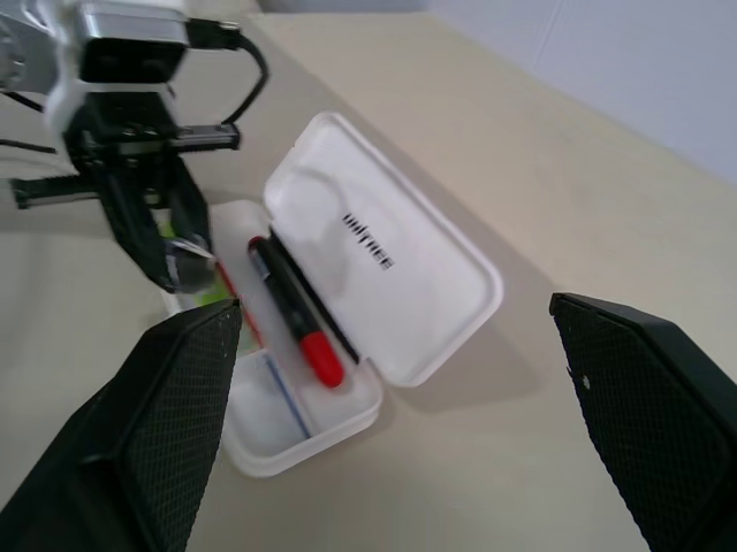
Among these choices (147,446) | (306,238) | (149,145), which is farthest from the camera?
(306,238)

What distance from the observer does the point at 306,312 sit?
28.5cm

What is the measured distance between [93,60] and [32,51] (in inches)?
2.79

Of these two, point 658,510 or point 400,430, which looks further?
point 400,430

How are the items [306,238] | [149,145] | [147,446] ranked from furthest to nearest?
[306,238] > [149,145] > [147,446]

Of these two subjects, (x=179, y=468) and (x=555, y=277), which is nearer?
(x=179, y=468)

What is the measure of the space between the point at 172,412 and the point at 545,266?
0.387m

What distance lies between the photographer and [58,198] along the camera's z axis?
212 mm

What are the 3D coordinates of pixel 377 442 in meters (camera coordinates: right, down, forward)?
(0.008, 0.096, 0.259)

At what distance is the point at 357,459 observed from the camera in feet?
0.819

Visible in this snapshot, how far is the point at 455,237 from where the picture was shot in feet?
0.806

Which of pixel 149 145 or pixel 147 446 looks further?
pixel 149 145

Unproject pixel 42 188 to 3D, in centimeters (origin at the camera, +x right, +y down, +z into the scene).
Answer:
(-14.7, -4.0, 20.6)

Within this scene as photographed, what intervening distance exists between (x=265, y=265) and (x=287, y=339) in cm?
5.4

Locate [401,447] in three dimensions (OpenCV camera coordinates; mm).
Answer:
(22, 100, 260)

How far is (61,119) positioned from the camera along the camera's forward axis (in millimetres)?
210

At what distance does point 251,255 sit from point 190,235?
0.105 meters

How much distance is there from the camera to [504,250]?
406 millimetres

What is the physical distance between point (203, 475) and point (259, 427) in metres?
0.179

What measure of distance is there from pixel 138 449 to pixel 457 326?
199 millimetres

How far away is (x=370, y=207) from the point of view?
280mm

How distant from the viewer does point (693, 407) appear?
0.060m

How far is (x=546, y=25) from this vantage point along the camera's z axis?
0.705m
